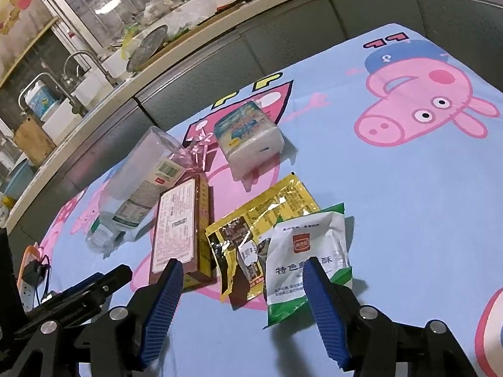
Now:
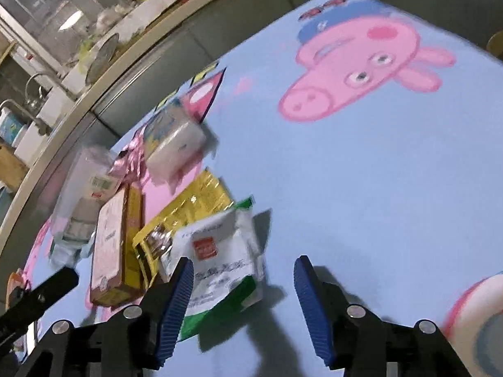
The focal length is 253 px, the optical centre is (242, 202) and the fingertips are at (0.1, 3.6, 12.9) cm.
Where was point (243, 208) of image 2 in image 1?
[338, 212]
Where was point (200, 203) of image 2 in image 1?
[286, 202]
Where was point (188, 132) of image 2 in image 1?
[273, 136]
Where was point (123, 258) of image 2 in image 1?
[198, 245]
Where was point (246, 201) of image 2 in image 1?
[339, 206]
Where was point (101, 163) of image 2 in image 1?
[172, 149]
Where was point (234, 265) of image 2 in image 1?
[323, 260]
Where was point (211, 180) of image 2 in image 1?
[297, 183]
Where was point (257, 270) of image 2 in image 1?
[345, 265]
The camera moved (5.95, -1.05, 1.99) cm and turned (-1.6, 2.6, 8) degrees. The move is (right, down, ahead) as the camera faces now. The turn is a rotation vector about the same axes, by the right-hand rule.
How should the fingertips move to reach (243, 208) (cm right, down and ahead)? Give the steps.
Same point in image 1: (338, 212)
Lens distortion: too large to triangulate
Estimated depth ~ 15.3 cm
Right of the camera = (x - centre x) * depth / focal length = (243 - 242) * 15.3 / 253 = 0.1 cm
Down from the camera = (y - centre y) * depth / focal length = (208 - 202) * 15.3 / 253 = 0.4 cm
Offset = (right, down, depth) - fingertips = (0.1, 0.4, 15.3) - (0.1, 3.6, 12.9) = (0.0, -3.2, 2.4) cm
If I closed now, would that point be between the fingertips? no
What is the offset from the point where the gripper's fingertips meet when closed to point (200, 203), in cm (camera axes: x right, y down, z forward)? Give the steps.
Same point in image 1: (286, 202)
Lens distortion: small
Without the rotation = (286, 202) rotated by (1.6, -2.6, -8) degrees = (273, 190)
Disparity in x = 273 - 200 = 73 px
Pixels from centre = 273 - 242 = 31 px
Depth = (focal length * move right - pixels from centre * move ahead) / disparity = (253 * 5.95 - 31 * 1.99) / 73 = (1505.35 - 61.69) / 73 = 1443.66 / 73 = 19.8 cm
Right of the camera = (x - centre x) * depth / focal length = (200 - 242) * 19.8 / 253 = -3.3 cm
Down from the camera = (y - centre y) * depth / focal length = (203 - 202) * 19.8 / 253 = 0.1 cm
Offset = (right, down, depth) - fingertips = (-3.3, 0.1, 19.8) - (0.1, 3.6, 12.9) = (-3.4, -3.5, 6.9) cm
If I closed now, would that point be between the fingertips? no
